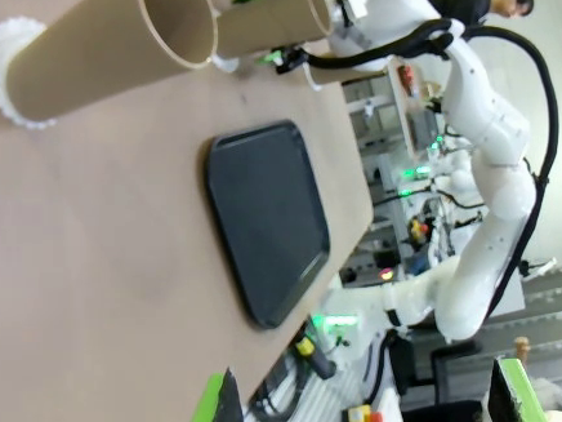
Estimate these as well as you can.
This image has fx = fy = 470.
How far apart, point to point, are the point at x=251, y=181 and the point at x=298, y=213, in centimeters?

15.3

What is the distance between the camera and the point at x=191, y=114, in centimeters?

55.9

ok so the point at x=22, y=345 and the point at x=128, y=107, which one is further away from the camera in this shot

point at x=128, y=107

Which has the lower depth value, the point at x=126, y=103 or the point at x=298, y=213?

point at x=126, y=103

